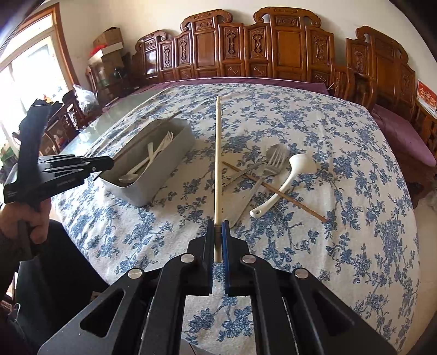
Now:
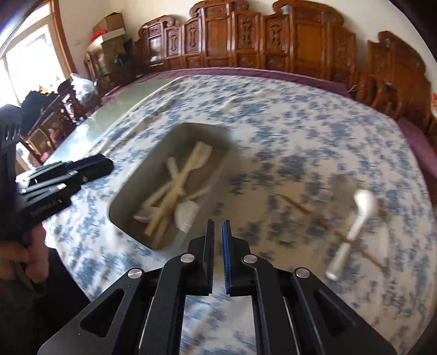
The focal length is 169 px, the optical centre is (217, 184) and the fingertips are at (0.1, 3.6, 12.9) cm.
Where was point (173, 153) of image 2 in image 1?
[150, 141]
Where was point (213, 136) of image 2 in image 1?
[176, 127]
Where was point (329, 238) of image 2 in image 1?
[258, 189]
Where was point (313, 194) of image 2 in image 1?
[249, 160]
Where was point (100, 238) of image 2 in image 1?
[93, 200]
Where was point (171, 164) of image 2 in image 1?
[148, 147]
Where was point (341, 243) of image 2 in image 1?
[271, 194]
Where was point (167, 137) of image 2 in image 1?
[143, 129]
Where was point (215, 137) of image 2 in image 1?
[177, 127]
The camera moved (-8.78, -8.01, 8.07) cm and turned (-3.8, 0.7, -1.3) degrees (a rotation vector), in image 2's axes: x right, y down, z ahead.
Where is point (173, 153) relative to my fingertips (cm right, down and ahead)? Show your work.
Match in image 1: (150, 141)
Lens distortion: too large to triangulate
Estimated depth ≈ 29.4 cm
Right of the camera ≈ -8.0 cm
Down from the camera ≈ -5.5 cm
Offset = (right, down, depth) - fingertips = (-8.0, -5.5, 29.4) - (0.1, 3.6, 12.9) = (-8.1, -9.1, 16.5) cm
Between the fingers? no
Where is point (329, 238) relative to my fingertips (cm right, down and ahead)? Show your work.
Match in image 1: (258, 189)
Lens distortion: too large to triangulate
Estimated depth ≈ 18.0 cm
Right of the camera ≈ 14.9 cm
Down from the camera ≈ 7.3 cm
Offset = (right, down, depth) - fingertips = (14.9, 7.3, 18.0) - (0.1, 3.6, 12.9) = (14.8, 3.7, 5.1) cm
Between the fingers? no
